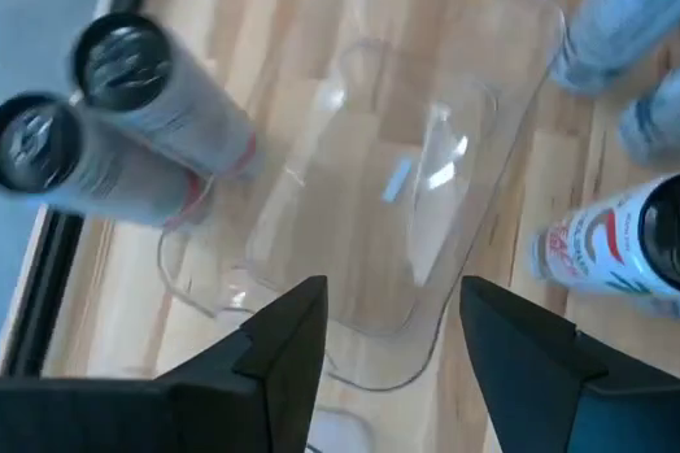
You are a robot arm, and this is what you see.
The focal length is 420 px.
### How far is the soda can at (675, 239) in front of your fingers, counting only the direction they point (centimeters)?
Approximately 6.8 centimeters.

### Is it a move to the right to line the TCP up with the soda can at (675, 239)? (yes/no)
Yes.

